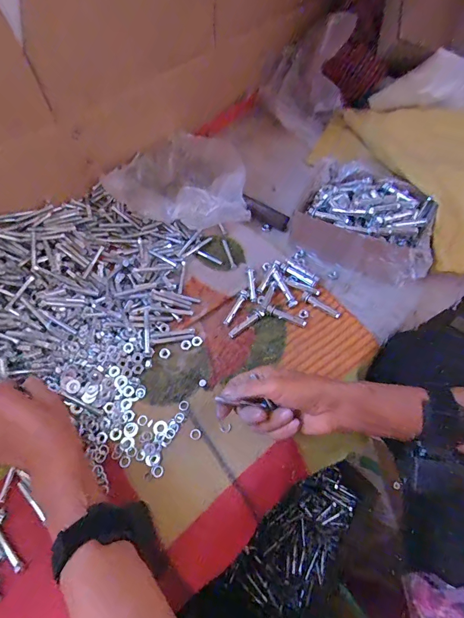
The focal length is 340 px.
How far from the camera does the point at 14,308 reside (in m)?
0.447

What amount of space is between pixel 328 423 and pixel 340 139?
50.6 cm

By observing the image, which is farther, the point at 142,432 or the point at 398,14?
the point at 398,14

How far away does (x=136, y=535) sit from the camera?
0.334 m

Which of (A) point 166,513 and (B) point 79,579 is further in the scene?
(A) point 166,513

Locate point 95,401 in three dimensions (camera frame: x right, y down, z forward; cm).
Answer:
(-16.4, 11.0, 40.2)

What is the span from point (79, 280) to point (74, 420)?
194mm

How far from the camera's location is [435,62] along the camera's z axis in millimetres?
505

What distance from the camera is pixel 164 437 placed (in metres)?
0.381

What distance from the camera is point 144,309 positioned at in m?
0.443

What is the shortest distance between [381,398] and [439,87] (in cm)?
55.3

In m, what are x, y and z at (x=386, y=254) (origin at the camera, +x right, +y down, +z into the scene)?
(0.200, -0.071, 0.435)

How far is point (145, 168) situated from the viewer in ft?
1.968

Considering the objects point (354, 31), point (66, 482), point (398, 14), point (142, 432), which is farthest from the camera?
point (354, 31)

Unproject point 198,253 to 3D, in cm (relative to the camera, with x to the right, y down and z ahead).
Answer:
(-5.1, -8.5, 51.2)

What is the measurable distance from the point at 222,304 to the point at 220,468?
0.207 meters

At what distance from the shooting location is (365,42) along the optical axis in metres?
0.535

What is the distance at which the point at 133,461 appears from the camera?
371 mm

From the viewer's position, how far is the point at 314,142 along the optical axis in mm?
638

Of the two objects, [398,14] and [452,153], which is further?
[452,153]

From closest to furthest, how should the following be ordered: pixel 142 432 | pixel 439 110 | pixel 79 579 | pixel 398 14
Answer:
pixel 79 579 → pixel 142 432 → pixel 398 14 → pixel 439 110

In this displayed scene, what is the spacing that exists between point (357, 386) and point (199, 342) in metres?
0.203

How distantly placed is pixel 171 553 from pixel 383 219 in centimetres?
45.0
